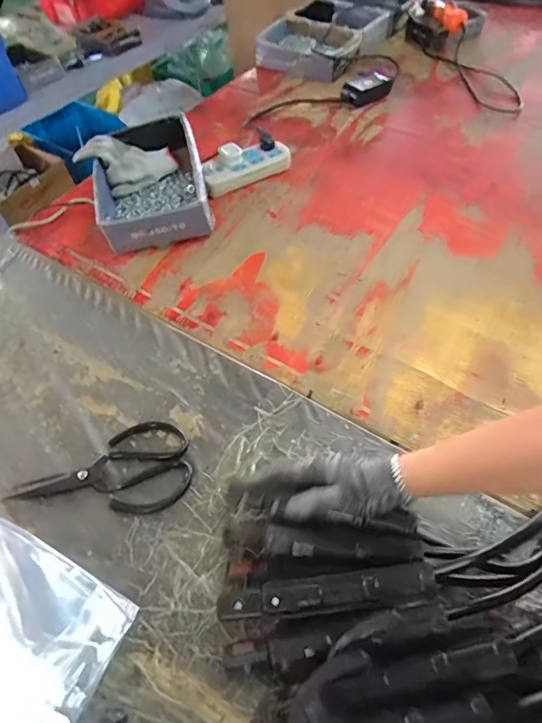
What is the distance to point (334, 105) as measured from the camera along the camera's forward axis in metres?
1.085

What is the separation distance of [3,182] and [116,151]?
1439 millimetres

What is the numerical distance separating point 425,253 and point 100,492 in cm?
63.5

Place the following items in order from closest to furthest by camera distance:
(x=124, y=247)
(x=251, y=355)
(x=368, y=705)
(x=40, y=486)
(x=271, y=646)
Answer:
(x=368, y=705)
(x=271, y=646)
(x=40, y=486)
(x=251, y=355)
(x=124, y=247)

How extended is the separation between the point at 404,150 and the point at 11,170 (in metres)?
1.752

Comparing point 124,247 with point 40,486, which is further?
point 124,247

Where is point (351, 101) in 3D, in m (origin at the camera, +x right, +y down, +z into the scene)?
(0.203, -0.657, 1.108)

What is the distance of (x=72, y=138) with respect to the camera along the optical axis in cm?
239.9

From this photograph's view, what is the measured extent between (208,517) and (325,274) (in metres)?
0.428

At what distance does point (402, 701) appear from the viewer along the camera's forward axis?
348 mm

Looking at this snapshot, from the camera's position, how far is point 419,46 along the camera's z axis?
4.299ft

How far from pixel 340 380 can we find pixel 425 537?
242mm

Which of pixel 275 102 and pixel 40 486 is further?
pixel 275 102

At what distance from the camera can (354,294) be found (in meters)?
0.712

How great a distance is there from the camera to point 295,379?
625 mm

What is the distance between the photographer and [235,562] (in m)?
0.462

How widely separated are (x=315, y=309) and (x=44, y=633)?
1.737 ft

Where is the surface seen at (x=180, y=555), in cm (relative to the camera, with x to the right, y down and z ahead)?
(-10.0, 21.4, 48.4)

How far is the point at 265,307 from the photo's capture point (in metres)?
0.705

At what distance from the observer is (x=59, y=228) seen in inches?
32.39

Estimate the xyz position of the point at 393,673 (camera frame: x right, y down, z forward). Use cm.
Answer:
(10.1, 25.8, 36.2)

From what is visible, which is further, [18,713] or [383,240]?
[383,240]

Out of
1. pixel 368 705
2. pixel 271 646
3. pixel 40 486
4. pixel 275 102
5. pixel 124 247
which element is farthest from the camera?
pixel 275 102
